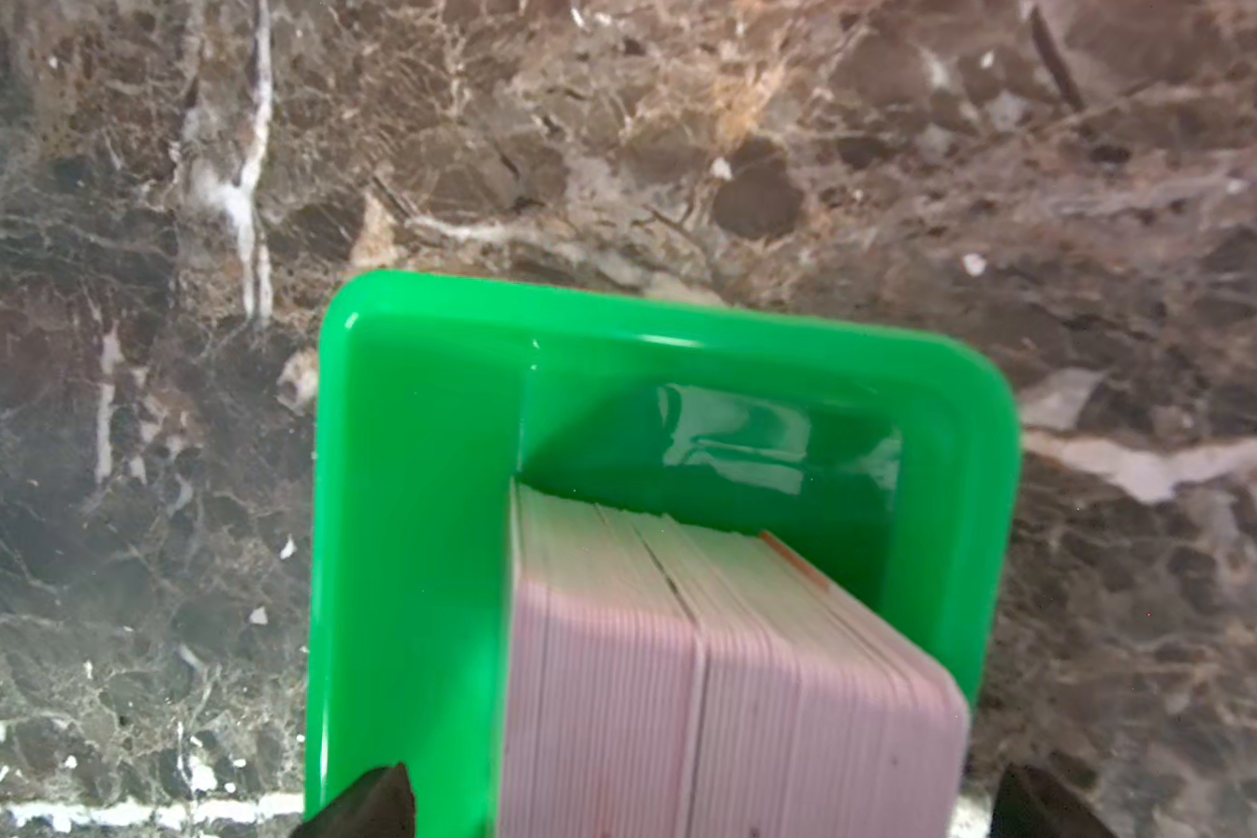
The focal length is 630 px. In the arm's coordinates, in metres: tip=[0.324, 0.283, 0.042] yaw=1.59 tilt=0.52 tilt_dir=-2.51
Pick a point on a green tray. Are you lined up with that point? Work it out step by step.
Green tray: at (812, 431)
Going straight down, the gripper lands at: (745, 710)
Error right in the picture: about 0.013 m
Error up in the picture: about 0.051 m
Picture right, in the arm's axes = (cos(yaw), sin(yaw)) = (cos(1.59), sin(1.59)) = (-0.019, 1.000)
Picture up, in the arm's axes = (-sin(yaw), cos(yaw)) = (-1.000, -0.019)
Move = error right * picture right + error up * picture up = 0.013 * (-0.019, 1.000) + 0.051 * (-1.000, -0.019) = (-0.051, 0.012) m
New position = tip + move = (0.324, 0.283) + (-0.051, 0.012) = (0.273, 0.295) m
Distance to move = sqrt((-0.051)^2 + 0.012^2) = 0.052 m
Lined up (within 0.02 m)? 0.052 >= 0.02, so no
